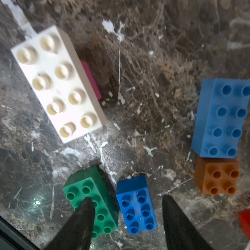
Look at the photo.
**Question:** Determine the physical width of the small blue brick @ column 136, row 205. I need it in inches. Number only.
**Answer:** 1.2

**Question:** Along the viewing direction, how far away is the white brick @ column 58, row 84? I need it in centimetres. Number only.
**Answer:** 9.0

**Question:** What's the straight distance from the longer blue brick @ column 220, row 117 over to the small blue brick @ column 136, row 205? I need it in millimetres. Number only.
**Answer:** 107

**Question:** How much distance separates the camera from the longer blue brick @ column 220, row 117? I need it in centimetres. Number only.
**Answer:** 11.3

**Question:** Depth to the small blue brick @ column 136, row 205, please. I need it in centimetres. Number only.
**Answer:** 13.9

